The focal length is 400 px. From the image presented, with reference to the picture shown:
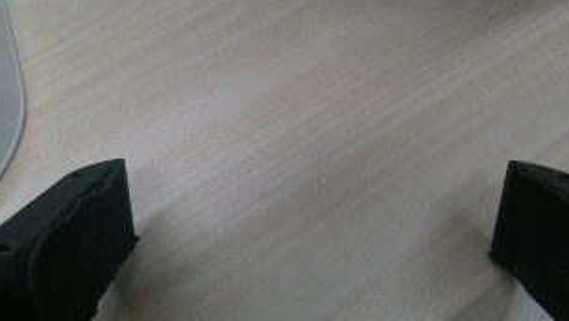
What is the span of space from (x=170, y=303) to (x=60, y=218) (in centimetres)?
4.0

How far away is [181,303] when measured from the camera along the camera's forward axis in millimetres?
95

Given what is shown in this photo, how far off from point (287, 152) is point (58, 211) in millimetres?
62

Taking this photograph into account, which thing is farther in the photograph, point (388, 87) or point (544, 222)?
point (388, 87)

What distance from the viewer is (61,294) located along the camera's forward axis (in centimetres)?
6.4

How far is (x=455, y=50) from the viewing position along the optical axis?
0.427 feet

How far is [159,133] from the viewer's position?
115 mm

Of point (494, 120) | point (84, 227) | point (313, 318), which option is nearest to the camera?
point (84, 227)

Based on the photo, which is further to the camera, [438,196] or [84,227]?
[438,196]

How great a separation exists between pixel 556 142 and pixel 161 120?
11.5cm

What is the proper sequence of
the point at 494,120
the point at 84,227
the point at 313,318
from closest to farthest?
the point at 84,227 → the point at 313,318 → the point at 494,120

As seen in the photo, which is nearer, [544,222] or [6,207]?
[544,222]

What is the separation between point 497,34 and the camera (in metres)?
0.13

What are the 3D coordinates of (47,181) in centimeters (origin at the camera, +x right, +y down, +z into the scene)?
(-6.5, 0.6, 10.8)

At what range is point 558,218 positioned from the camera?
7.3 centimetres

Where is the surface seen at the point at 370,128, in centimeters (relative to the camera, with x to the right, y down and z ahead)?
(2.5, -0.9, 11.7)

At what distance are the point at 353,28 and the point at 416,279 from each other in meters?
0.08

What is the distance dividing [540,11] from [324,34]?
0.08m

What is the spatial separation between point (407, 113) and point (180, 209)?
0.232ft

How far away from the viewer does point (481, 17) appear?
13.7cm

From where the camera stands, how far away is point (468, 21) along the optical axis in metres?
0.14

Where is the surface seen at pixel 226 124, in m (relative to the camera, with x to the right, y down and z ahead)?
(-0.017, -0.010, 0.117)

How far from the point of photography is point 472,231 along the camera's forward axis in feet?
0.34
